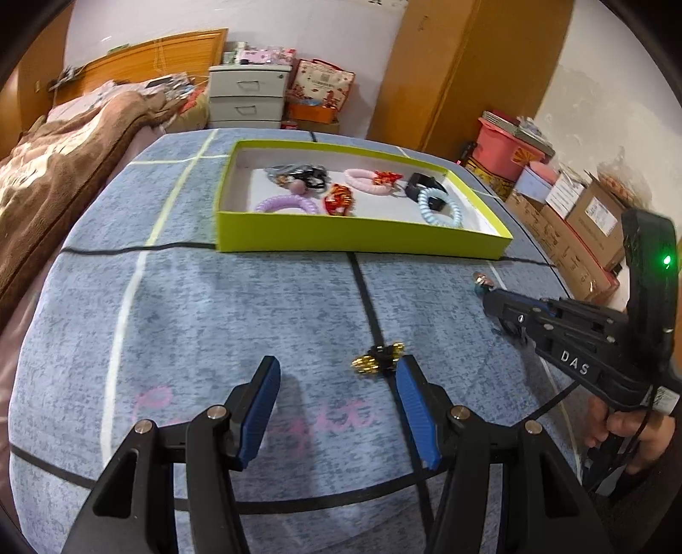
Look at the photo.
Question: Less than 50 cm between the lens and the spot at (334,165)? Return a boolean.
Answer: True

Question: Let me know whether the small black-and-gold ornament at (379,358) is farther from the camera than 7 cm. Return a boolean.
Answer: True

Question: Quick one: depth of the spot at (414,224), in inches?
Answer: Its depth is about 7.2 in.

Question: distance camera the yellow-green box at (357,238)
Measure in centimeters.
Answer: I'd estimate 18.5 cm.

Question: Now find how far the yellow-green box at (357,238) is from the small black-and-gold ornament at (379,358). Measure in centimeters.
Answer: About 8.9 cm apart.

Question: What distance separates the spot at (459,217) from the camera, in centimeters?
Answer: About 25.7 cm.

